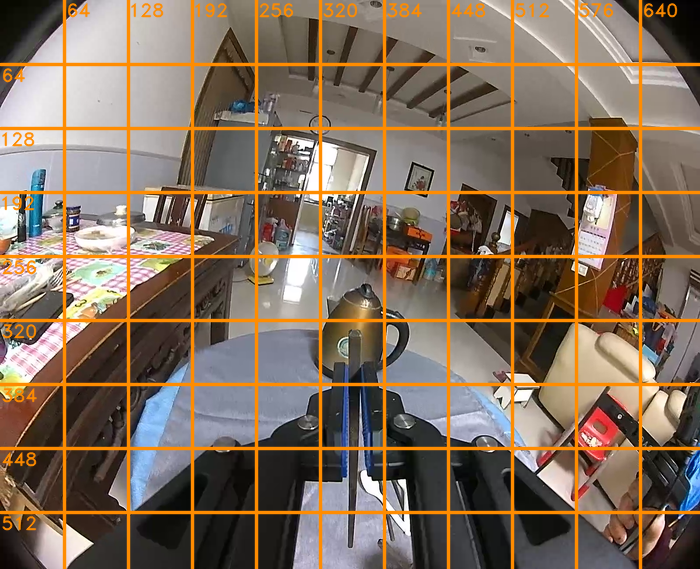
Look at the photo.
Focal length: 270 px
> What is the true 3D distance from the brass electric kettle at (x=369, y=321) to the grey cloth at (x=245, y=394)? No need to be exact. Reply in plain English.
Straight-line distance, the brass electric kettle at (x=369, y=321) to the grey cloth at (x=245, y=394): 0.3 metres.
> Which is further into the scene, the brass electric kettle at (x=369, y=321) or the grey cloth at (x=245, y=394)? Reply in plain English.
Between the brass electric kettle at (x=369, y=321) and the grey cloth at (x=245, y=394), the object deeper in the scene is the brass electric kettle.
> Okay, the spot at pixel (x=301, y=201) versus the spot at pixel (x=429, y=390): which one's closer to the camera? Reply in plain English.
Of the spot at pixel (x=301, y=201) and the spot at pixel (x=429, y=390), the one in front from the camera's view is the spot at pixel (x=429, y=390).
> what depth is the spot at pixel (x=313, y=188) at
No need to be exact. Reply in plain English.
From the viewpoint of this photo, the spot at pixel (x=313, y=188) is 4.7 metres away.
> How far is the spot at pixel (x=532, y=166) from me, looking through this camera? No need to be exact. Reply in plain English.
Looking through the camera, the spot at pixel (x=532, y=166) is about 4.0 metres away.
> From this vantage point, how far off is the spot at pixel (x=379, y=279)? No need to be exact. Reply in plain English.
The camera is separated from the spot at pixel (x=379, y=279) by 4.0 metres.
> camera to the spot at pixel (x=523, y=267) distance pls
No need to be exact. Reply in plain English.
The range from the camera to the spot at pixel (x=523, y=267) is 3.1 metres.
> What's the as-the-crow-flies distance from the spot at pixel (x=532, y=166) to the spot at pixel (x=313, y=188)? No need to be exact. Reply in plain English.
The direct distance between the spot at pixel (x=532, y=166) and the spot at pixel (x=313, y=188) works out to 4.5 metres.
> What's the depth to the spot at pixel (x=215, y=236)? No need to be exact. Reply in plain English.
In this image, the depth of the spot at pixel (x=215, y=236) is roughly 0.8 metres.
